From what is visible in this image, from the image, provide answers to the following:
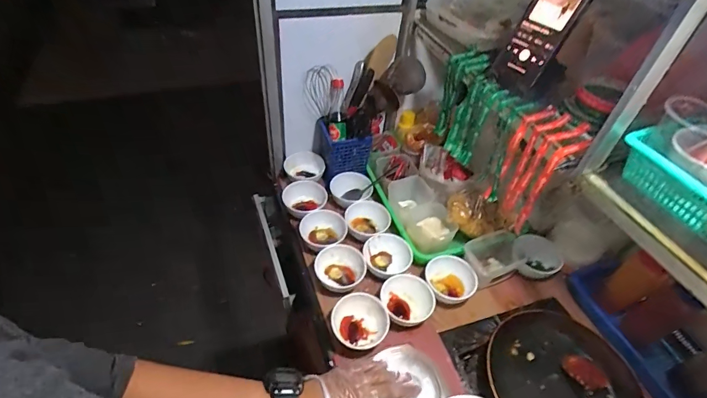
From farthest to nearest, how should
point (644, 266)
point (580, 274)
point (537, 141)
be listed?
point (580, 274) > point (644, 266) > point (537, 141)

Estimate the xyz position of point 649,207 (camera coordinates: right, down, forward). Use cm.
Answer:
(35.9, 1.0, 46.3)

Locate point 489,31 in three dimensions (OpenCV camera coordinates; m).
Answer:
(0.229, -0.283, 0.648)

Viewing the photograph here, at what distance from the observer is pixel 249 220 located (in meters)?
1.097

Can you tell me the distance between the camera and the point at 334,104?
0.842 meters

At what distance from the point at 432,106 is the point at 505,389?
2.052 ft

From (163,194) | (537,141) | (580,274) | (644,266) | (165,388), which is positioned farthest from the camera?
(163,194)

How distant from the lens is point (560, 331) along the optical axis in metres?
0.671

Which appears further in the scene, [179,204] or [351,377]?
[179,204]

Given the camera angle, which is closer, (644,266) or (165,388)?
(165,388)

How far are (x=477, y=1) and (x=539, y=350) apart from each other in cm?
61.3

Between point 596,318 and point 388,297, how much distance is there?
0.394 meters

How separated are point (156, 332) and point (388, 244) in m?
0.784

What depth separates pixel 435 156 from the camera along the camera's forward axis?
818 millimetres

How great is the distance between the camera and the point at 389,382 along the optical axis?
555 mm

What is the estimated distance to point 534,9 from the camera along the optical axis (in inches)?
21.47

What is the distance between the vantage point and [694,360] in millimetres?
614

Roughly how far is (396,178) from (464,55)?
0.966 feet

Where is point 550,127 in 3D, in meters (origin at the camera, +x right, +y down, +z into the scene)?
(0.275, -0.100, 0.533)

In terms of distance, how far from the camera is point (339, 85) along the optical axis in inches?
32.01

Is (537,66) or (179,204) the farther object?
(179,204)

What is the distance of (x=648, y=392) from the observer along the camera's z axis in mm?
652

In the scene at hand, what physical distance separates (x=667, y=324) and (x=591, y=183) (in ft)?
1.247
